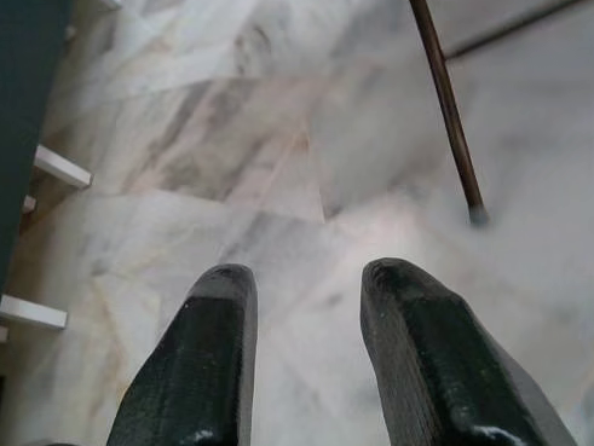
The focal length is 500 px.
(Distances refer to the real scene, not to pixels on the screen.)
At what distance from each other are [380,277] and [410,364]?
0.024 metres

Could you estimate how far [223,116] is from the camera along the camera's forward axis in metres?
1.149

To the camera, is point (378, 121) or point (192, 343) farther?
point (378, 121)

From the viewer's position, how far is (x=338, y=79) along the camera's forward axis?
3.301ft

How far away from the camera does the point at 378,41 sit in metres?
0.987

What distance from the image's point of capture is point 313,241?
90.7cm

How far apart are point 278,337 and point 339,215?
0.245 meters

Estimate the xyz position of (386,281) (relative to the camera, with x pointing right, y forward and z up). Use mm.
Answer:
(16, 87, -10)

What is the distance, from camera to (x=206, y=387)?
57 mm

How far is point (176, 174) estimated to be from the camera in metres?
1.162

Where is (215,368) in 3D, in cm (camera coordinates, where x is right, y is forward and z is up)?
(-1.0, 6.0, -1.8)

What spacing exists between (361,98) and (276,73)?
0.791 feet

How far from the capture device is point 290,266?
2.986 ft

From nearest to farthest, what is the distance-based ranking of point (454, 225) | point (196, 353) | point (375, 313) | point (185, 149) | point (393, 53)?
1. point (196, 353)
2. point (375, 313)
3. point (454, 225)
4. point (393, 53)
5. point (185, 149)

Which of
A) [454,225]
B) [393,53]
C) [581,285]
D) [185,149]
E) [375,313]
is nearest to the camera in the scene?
[375,313]

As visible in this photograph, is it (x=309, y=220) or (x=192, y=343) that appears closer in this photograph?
(x=192, y=343)

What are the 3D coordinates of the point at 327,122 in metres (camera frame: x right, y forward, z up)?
(0.058, 0.983, 0.197)

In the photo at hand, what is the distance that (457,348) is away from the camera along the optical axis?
0.064m

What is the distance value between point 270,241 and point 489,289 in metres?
0.408

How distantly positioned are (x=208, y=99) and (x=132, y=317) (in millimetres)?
546

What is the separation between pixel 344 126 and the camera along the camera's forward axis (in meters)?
0.961

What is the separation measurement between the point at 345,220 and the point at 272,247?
0.154 metres

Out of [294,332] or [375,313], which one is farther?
[294,332]
